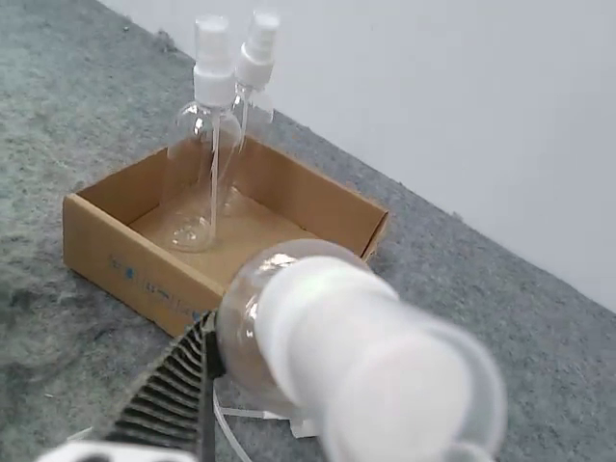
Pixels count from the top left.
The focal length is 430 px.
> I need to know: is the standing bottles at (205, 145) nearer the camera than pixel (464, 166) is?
Yes
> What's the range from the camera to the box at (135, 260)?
24.1 centimetres
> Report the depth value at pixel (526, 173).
42.4 centimetres
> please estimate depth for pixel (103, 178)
25.8 centimetres
